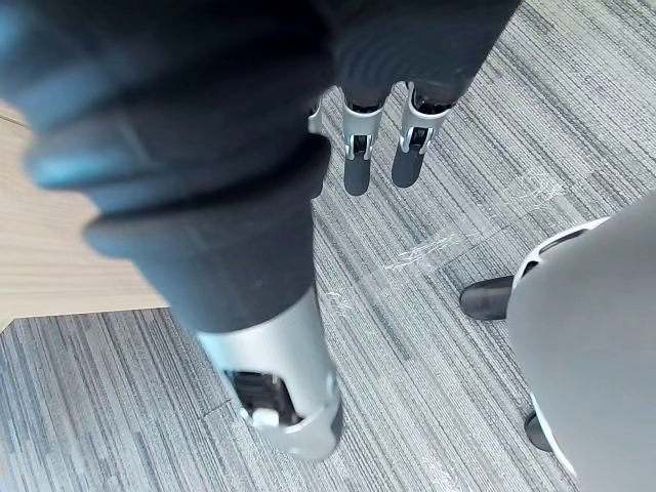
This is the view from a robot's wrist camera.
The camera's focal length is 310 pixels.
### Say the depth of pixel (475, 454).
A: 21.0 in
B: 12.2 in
A

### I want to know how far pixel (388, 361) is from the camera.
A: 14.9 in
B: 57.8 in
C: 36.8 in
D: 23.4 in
D

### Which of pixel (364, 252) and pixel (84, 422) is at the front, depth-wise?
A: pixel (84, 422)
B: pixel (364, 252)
B

